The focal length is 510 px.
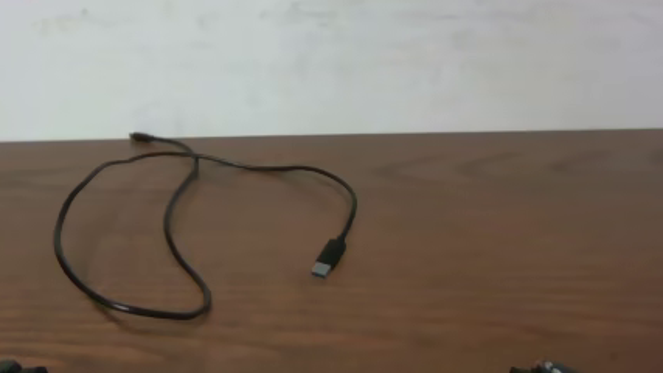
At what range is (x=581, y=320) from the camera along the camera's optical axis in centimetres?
36.6

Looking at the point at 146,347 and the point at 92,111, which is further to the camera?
the point at 92,111

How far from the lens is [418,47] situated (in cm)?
60.1

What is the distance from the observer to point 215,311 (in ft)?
1.129

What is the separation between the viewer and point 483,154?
607 millimetres

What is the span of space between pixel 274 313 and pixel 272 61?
1.070 feet

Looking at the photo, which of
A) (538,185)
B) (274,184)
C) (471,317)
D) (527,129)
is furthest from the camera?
(527,129)

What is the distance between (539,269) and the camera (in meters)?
0.417

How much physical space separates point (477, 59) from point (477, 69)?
0.012m

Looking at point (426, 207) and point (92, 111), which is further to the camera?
point (92, 111)

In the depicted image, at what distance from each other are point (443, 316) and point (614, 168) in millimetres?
350

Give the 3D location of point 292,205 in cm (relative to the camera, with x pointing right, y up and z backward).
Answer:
(-3.8, -1.9, -47.6)

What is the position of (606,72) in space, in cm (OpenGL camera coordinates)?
(33.5, 13.9, -66.1)

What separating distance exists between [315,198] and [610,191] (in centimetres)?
30.4

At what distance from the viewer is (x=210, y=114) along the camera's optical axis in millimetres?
591

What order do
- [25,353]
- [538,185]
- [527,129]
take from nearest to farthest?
[25,353] < [538,185] < [527,129]

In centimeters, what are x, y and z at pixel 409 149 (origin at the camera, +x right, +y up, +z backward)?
(8.8, 4.2, -60.4)

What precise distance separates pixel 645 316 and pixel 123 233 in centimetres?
40.7

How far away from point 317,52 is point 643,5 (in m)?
0.383

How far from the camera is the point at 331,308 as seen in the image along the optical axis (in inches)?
14.01

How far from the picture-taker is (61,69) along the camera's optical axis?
0.537 m

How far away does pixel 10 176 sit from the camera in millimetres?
491
